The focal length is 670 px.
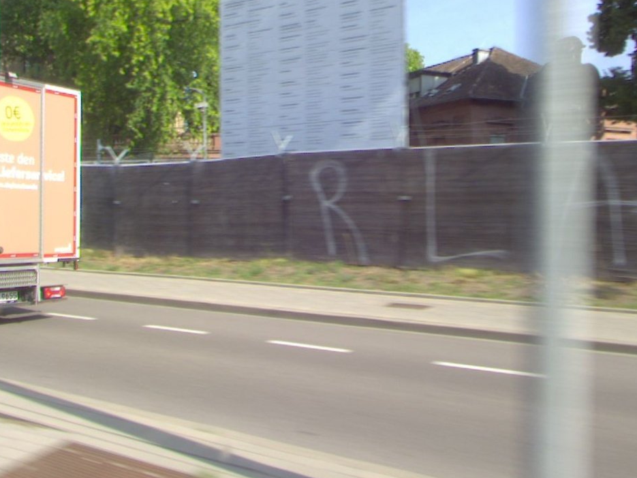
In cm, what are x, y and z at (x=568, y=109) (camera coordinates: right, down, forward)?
(88, -44, 232)

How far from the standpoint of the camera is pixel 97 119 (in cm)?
886

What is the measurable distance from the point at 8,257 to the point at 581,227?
7096 mm

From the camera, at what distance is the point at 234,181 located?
45.4 ft

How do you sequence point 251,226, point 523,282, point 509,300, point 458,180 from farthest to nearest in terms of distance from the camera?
1. point 251,226
2. point 458,180
3. point 523,282
4. point 509,300

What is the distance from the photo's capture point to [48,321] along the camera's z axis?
8.71m

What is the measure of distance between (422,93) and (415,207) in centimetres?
3122

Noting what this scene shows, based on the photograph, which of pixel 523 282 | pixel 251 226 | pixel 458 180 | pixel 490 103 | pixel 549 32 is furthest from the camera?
pixel 490 103

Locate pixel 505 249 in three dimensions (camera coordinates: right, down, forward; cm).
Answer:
(306, 16, 1091)

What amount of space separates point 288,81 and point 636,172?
26.6 feet

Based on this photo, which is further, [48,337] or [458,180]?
[458,180]

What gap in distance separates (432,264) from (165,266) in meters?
5.57

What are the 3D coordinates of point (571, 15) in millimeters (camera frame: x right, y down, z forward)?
(885, -750, 2299)

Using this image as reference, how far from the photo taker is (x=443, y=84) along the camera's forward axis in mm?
42146

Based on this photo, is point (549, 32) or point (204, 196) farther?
point (204, 196)

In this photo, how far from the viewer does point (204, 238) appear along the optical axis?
14.4 m

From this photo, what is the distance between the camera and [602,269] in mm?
10181

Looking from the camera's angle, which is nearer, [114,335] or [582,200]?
[582,200]

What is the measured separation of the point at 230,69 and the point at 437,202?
713 cm

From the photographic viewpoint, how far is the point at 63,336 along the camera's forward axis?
7.64 meters

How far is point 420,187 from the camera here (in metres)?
11.7

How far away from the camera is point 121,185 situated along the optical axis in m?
15.7

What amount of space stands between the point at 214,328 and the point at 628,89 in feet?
94.3
